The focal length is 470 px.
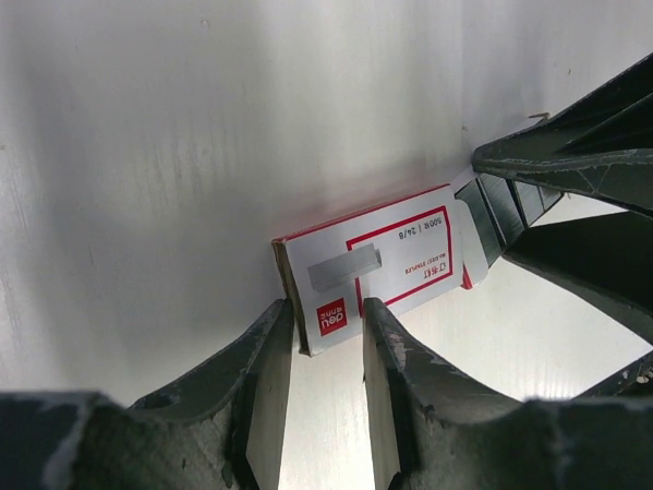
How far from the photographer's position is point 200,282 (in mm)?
135

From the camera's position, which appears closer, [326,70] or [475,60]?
[326,70]

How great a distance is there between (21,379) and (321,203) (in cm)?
9.4

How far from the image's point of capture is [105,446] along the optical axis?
3.3 cm

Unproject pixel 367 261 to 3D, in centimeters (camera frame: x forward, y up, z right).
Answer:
(14.9, -0.5, 1.3)

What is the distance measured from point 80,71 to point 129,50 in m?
0.01

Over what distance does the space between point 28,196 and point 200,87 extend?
5.0cm

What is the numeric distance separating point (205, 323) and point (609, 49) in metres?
0.22

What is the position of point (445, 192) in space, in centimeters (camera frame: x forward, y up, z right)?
(16.4, 1.8, 4.1)

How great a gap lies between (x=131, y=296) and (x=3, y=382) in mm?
35

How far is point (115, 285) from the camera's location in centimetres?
12.3

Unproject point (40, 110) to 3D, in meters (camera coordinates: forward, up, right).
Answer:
(0.108, 0.031, -0.065)

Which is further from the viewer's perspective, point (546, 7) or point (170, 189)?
point (546, 7)

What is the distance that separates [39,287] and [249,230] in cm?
5.5

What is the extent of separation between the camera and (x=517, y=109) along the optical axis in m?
0.19

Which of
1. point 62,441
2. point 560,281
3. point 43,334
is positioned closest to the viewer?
point 62,441

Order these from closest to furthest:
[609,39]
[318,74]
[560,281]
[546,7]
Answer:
[318,74] < [560,281] < [546,7] < [609,39]

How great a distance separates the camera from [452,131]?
176 mm

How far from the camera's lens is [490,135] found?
186mm

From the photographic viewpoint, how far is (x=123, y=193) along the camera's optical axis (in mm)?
120

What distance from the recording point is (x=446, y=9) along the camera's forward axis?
16.4cm

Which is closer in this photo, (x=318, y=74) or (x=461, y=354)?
(x=318, y=74)

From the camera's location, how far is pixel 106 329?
123 millimetres
